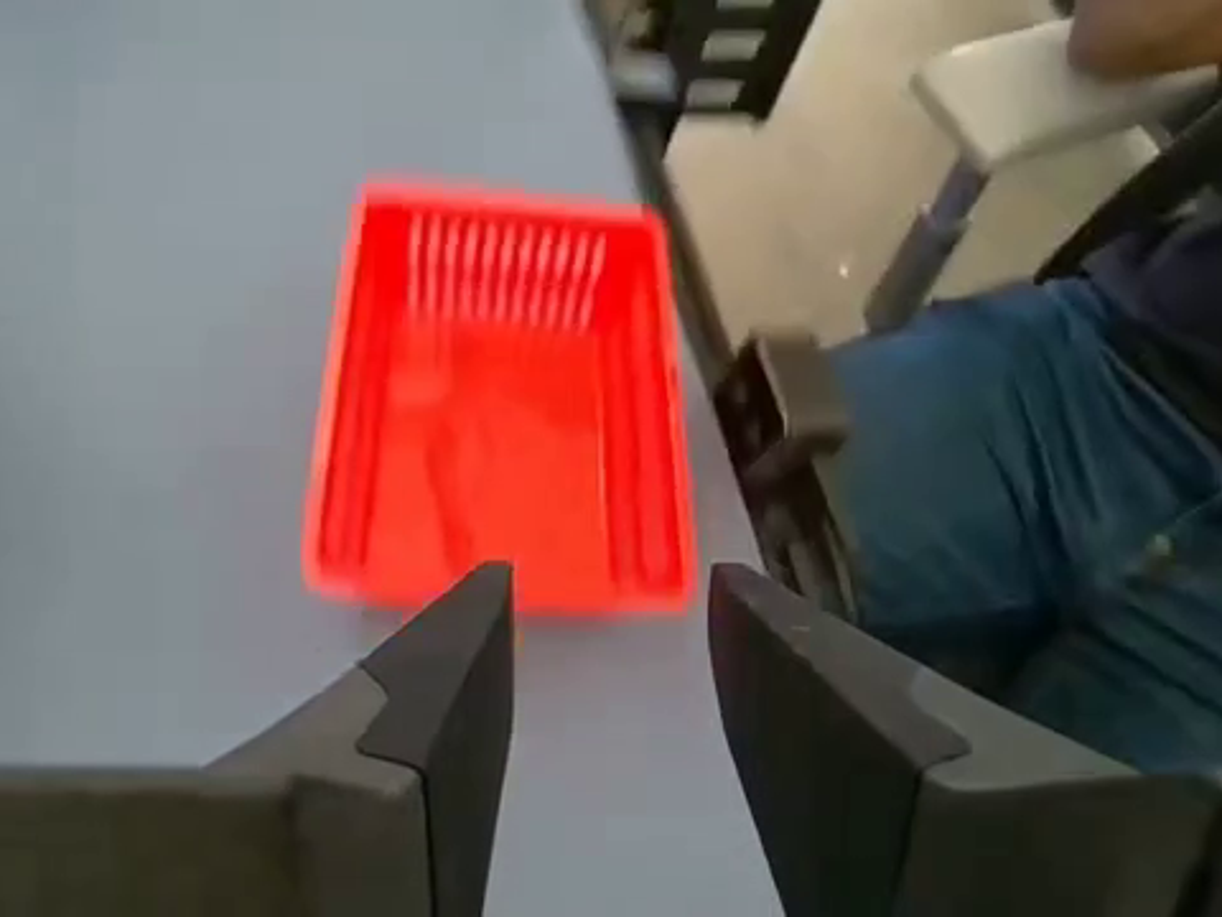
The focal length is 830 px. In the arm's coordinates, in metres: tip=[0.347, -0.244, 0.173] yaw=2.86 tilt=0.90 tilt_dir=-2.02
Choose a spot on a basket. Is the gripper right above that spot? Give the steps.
Basket: pixel (502, 406)
Going straight down, the gripper lands at: (458, 804)
Error right in the image ≈ 0.010 m
Error up in the image ≈ 0.145 m
Image right, in the arm's axes = (cos(yaw), sin(yaw)) = (cos(2.86), sin(2.86)) = (-0.961, 0.278)
Image up, in the arm's axes = (-sin(yaw), cos(yaw)) = (-0.278, -0.961)
Move = error right · image right + error up · image up = 0.010 · (-0.961, 0.278) + 0.145 · (-0.278, -0.961) = (-0.050, -0.137) m
Target = tip + move = (0.347, -0.244) + (-0.050, -0.137) = (0.297, -0.381) m
Length of the move = √((-0.050)² + (-0.137)²) = 0.146 m
Lined up (within 0.02 m)? 0.146 ≥ 0.02, so no
